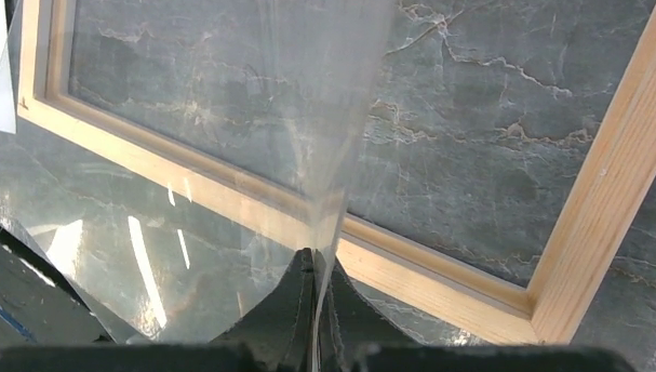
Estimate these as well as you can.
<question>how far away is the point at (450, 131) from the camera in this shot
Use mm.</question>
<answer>The camera is 199 mm from the point at (450, 131).</answer>
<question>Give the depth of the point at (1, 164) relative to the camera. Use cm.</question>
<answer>About 35.1 cm from the camera.</answer>
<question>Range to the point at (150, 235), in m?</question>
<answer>Roughly 0.288 m from the viewpoint.</answer>
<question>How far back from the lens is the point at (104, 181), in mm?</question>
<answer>About 301 mm.</answer>
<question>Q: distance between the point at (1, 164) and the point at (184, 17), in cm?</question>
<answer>It's about 21.0 cm.</answer>
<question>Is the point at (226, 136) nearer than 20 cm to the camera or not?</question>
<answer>No.</answer>
